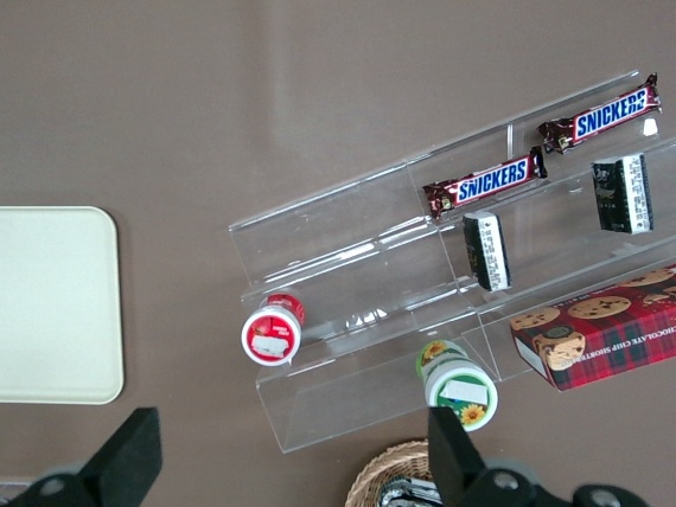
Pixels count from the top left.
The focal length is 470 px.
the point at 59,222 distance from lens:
59 centimetres
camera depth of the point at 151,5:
55 centimetres
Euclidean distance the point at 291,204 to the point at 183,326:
21 centimetres
